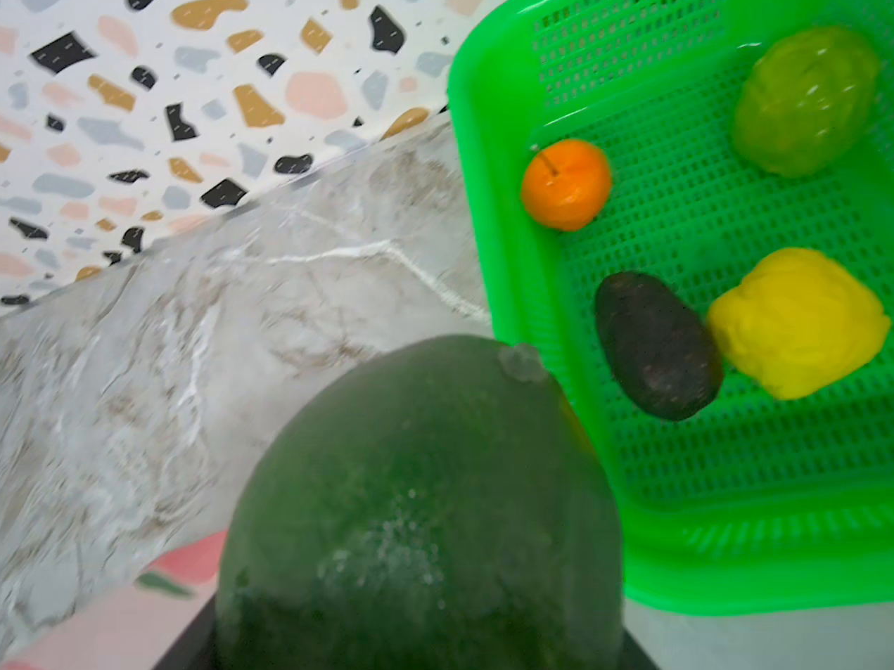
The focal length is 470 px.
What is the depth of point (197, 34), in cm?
42.0
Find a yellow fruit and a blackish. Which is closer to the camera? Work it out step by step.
Yellow fruit: pixel (797, 321), depth ≈ 22.9 cm
Blackish: pixel (658, 344), depth ≈ 25.7 cm
Depths: 22.9 < 25.7
Closer: yellow fruit
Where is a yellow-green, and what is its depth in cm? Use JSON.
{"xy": [804, 100], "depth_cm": 26.6}
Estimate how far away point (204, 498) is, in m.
0.42
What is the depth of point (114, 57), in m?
0.43
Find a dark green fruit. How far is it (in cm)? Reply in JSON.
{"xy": [424, 540], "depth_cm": 6.0}
